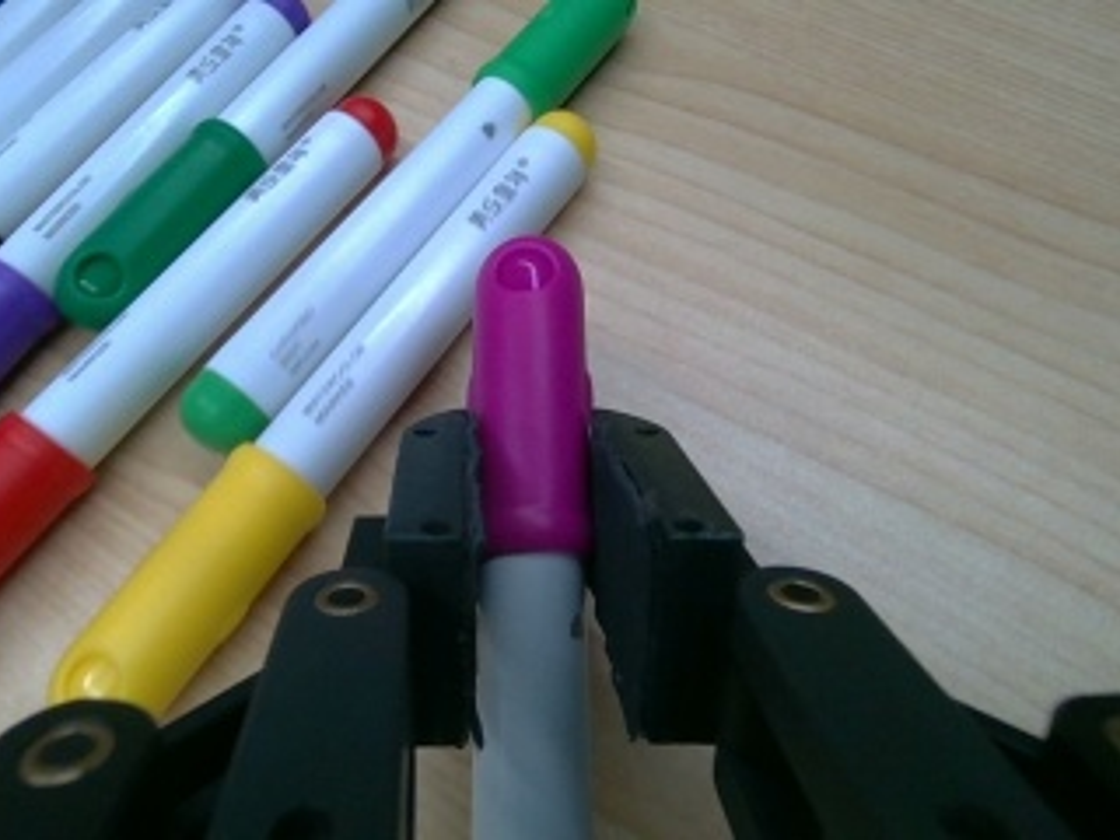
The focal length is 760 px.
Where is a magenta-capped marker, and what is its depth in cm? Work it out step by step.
Pixel: (526, 379)
Edge pixels: (470, 395), (589, 395)
Span in pixels = 589 - 470 = 119 px
True span ≈ 1.5 cm
Depth = focal length × true span / span in pixels = 760 × 1.5 / 119 = 9.6 cm
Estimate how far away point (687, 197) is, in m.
0.156
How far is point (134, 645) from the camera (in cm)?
11.1
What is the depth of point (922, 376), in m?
0.136
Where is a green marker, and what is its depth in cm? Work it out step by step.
Pixel: (239, 141)
Edge pixels: (211, 119), (260, 169)
Span in pixels = √((260 - 211)² + (169 - 119)²) = 70 px
True span ≈ 1.3 cm
Depth = focal length × true span / span in pixels = 760 × 1.3 / 70 = 14.1 cm
